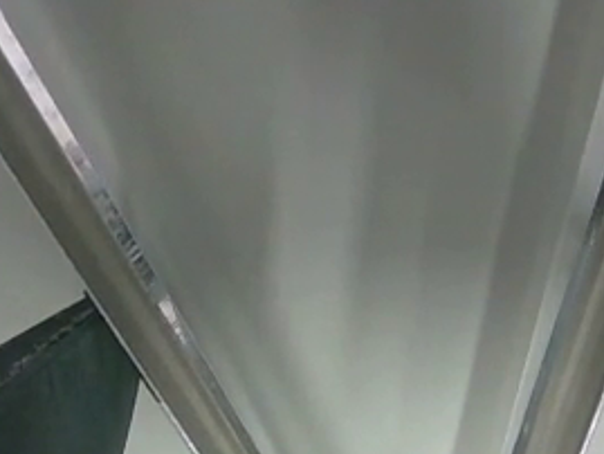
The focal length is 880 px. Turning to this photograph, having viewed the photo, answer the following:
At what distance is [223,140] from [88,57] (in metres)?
0.024

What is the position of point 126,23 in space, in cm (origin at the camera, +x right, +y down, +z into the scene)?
(-2.5, -3.0, 12.9)

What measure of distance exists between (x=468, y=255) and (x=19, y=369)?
78 mm

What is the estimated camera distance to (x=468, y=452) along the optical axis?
176mm

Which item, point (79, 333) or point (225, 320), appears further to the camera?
point (225, 320)

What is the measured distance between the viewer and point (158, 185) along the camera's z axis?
0.469 ft

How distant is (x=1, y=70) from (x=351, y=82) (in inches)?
2.04

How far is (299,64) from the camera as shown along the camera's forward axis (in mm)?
134

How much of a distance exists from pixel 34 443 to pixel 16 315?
50mm

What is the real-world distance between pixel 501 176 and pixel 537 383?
0.153 feet

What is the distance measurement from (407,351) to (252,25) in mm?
68

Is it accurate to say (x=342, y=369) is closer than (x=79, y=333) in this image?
No

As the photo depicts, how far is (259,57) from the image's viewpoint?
133 mm

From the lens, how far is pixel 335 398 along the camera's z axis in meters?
0.168

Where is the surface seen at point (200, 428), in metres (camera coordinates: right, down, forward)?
(-0.018, 0.036, 0.162)

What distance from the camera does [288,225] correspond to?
0.487 ft

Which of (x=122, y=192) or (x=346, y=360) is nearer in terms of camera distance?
(x=122, y=192)

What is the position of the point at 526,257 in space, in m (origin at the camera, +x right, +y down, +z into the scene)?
(0.040, 0.005, 0.154)

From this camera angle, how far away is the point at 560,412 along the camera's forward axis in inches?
6.70

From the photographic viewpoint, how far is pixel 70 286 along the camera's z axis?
0.498ft

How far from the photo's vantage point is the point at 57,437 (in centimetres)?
11.6
